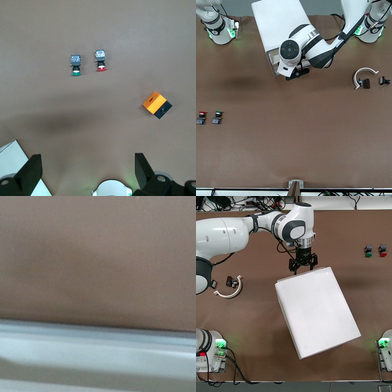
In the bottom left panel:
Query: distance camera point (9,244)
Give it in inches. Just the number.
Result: 12.6
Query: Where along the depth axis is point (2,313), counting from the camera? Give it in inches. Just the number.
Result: 13.9
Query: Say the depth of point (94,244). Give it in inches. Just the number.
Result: 12.0
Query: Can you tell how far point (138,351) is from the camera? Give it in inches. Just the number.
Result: 12.4
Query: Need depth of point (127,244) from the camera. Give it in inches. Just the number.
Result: 11.8
